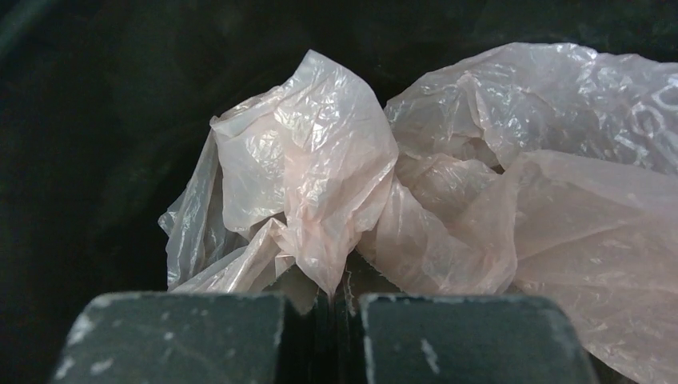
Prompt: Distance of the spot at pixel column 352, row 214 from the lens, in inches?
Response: It's 4.0 in away.

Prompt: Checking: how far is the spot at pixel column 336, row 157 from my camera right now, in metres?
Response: 0.100 m or so.

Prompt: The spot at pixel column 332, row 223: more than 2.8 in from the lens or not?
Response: Yes

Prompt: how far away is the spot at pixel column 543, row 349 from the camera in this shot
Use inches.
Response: Looks like 1.2 in.

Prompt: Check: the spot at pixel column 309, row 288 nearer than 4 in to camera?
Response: Yes

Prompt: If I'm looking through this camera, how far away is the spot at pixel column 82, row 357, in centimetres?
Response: Estimated at 3.0 cm.

